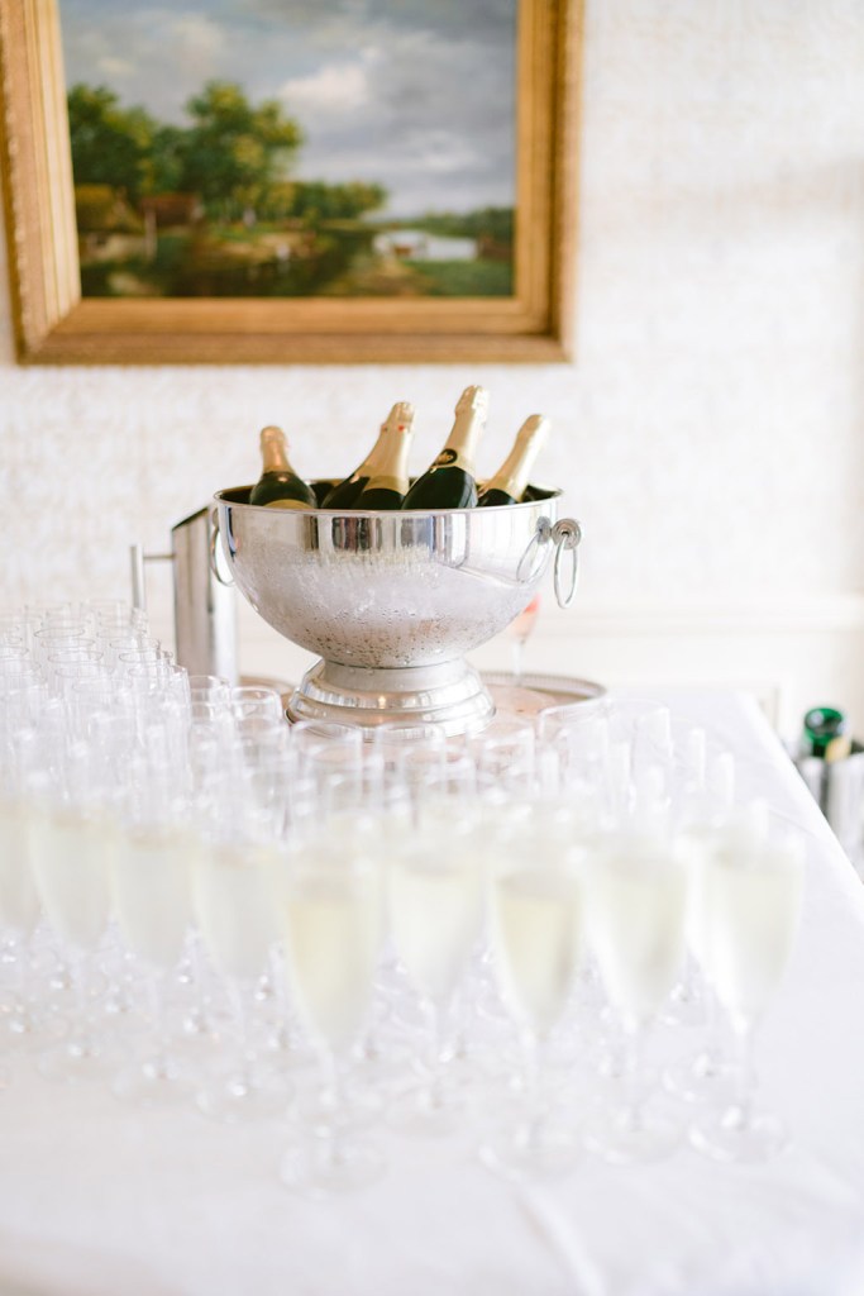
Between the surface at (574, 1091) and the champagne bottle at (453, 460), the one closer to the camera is the surface at (574, 1091).
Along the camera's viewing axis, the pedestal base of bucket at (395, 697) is 196 centimetres out.
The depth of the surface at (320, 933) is 144 centimetres.
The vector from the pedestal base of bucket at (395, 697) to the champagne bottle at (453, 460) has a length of 27 centimetres.
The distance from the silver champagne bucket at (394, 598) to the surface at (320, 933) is 54 centimetres.
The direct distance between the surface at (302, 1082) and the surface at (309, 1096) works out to 2 centimetres.
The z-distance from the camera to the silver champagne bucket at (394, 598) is 191 centimetres.
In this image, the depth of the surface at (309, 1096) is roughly 151 centimetres.
